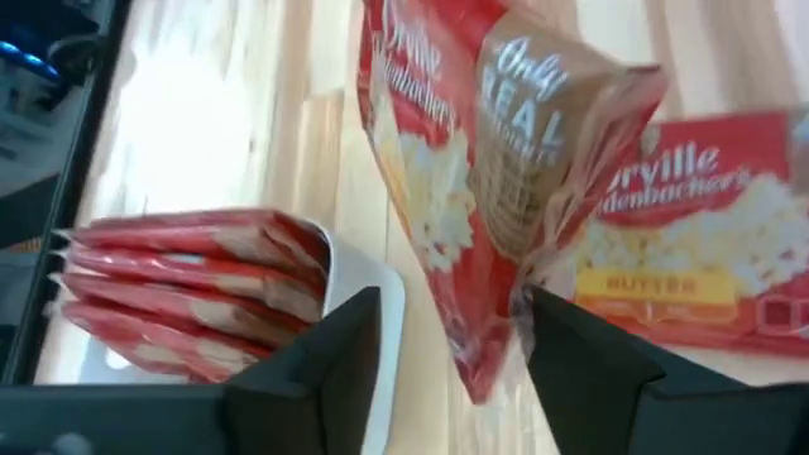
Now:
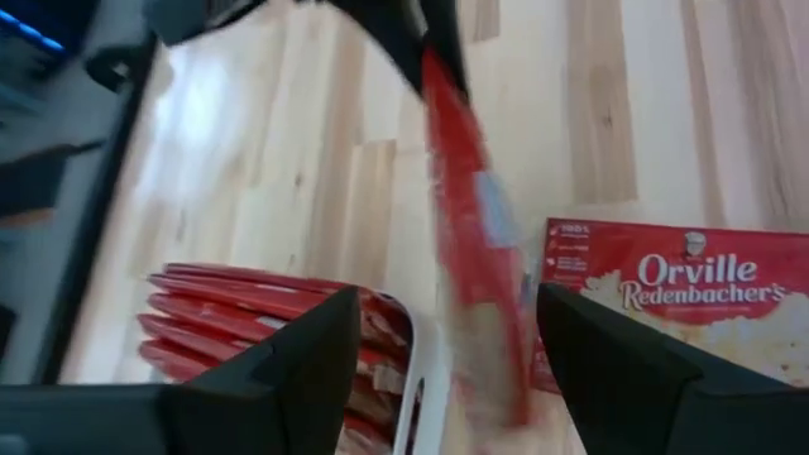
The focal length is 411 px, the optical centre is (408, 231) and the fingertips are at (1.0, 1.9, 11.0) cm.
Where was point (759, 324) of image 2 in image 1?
[723, 215]
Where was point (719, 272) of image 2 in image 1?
[677, 165]
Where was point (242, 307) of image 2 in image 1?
[153, 248]
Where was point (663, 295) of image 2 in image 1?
[617, 201]
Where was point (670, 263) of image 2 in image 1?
[624, 165]
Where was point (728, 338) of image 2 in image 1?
[689, 236]
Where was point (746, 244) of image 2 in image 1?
[705, 131]
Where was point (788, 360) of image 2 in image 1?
[757, 251]
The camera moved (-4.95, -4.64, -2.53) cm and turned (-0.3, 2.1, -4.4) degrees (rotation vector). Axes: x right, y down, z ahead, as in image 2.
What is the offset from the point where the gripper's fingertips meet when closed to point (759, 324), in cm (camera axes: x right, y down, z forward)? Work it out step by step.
Match in image 1: (723, 215)
Lens distortion: small
Without the rotation = (723, 215) rotated by (0.3, -2.1, 4.4) degrees = (700, 236)
Shift in y = 236 - 324 = -88 px
Pixels from centre = 236 - 231 = 5 px
Depth = (focal length * move down - pixels from centre * move ahead) / shift = (411 * (-4.64) - 5 * (-2.53)) / (-88) = (-1907.04 - (-12.65)) / (-88) = -1894.39 / (-88) = 21.5 cm
Right of the camera ~ 18.6 cm
Down from the camera ~ 5.0 cm
From the fingertips = (right, down, depth) - fingertips = (18.6, 5.0, 21.5) - (1.0, 1.9, 11.0) = (17.6, 3.1, 10.5) cm
Would closing now pinch that exact spot? no
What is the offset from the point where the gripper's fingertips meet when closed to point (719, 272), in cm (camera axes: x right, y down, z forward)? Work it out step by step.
Match in image 1: (677, 165)
Lens distortion: small
Without the rotation = (677, 165) rotated by (0.3, -2.1, 4.4) degrees = (660, 184)
Shift in y = 184 - 272 = -88 px
Pixels from centre = 184 - 231 = -47 px
Depth = (focal length * move down - pixels from centre * move ahead) / shift = (411 * (-4.64) - (-47) * (-2.53)) / (-88) = (-1907.04 - 118.91) / (-88) = -2025.95 / (-88) = 23.0 cm
Right of the camera ~ 17.7 cm
Down from the camera ~ 2.3 cm
From the fingertips = (right, down, depth) - fingertips = (17.7, 2.3, 23.0) - (1.0, 1.9, 11.0) = (16.7, 0.4, 12.0) cm
Would closing now pinch that exact spot? no
